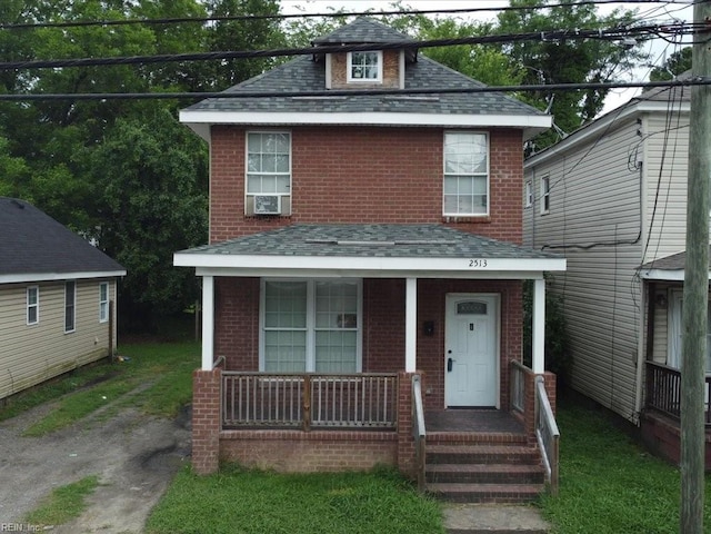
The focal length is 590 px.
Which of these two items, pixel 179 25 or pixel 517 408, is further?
pixel 179 25

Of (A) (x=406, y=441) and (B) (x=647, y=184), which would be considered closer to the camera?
(A) (x=406, y=441)

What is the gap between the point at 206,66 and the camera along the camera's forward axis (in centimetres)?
3161

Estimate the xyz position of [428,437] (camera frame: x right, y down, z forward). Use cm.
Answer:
(111, 259, 896)

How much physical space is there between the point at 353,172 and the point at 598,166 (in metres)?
5.90

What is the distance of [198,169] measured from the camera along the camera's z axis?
24.6m

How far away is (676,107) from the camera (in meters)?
10.8

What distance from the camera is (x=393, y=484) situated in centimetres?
837

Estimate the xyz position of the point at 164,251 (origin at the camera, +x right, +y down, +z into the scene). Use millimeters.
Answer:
(-7413, -584, 22922)

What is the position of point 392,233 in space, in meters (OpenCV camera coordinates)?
(0.65, -0.60, 10.37)

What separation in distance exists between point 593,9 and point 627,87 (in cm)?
3167

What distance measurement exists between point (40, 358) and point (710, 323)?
1495 centimetres

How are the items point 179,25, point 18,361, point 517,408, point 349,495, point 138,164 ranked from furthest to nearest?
point 179,25 > point 138,164 > point 18,361 > point 517,408 > point 349,495

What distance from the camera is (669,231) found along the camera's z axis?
10859mm

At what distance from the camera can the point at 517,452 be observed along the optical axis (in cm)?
866

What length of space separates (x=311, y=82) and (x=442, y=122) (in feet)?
9.51

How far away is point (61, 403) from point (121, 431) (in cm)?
316

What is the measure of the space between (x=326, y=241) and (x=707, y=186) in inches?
217

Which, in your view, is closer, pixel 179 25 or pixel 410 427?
pixel 410 427

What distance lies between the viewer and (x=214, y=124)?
10625 millimetres

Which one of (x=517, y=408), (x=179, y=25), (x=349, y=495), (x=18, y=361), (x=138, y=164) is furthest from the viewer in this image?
(x=179, y=25)

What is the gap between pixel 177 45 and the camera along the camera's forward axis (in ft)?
94.5

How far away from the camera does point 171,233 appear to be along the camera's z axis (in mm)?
22750
